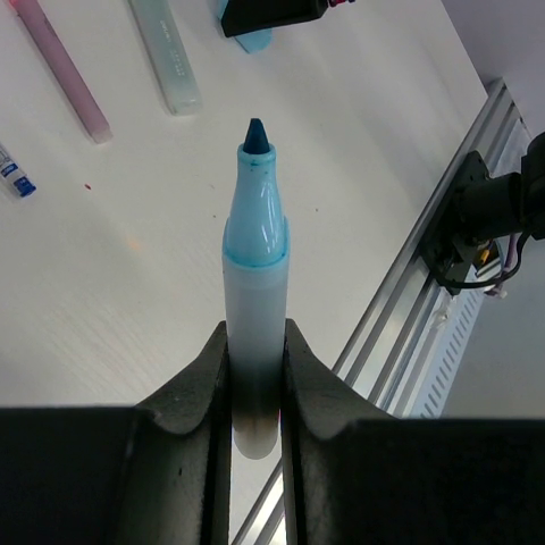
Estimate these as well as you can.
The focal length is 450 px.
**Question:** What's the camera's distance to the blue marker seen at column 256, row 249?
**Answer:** 8.9 cm

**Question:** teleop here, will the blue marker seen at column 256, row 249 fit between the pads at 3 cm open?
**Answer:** yes

